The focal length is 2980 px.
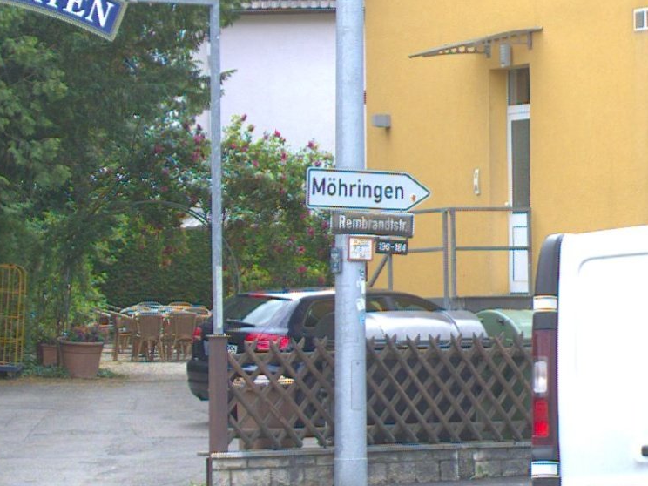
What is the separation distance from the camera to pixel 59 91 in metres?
41.0

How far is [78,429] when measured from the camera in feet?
101

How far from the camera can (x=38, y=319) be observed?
41.0 meters

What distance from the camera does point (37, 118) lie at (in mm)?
39699

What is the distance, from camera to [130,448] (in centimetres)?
2895

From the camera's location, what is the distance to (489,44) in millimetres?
35422

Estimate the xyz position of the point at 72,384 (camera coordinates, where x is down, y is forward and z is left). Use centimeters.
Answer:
(182, 3846, 324)

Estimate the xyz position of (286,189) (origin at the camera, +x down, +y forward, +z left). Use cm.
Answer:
(-76, 4238, 54)

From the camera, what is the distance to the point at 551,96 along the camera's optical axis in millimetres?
37280

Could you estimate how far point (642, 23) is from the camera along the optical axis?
32.3 metres

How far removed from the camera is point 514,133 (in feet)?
115
